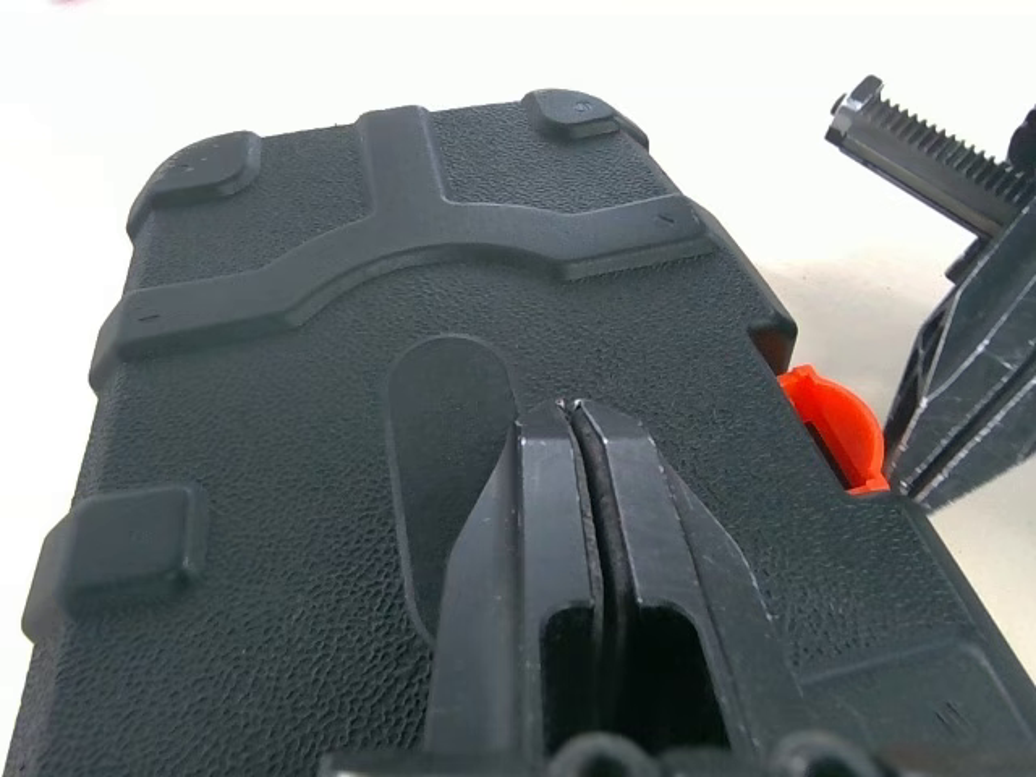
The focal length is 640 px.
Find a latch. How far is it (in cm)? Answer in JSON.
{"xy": [834, 426], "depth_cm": 10.8}
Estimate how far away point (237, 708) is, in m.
0.08
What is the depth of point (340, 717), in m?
0.08
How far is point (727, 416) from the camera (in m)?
0.11
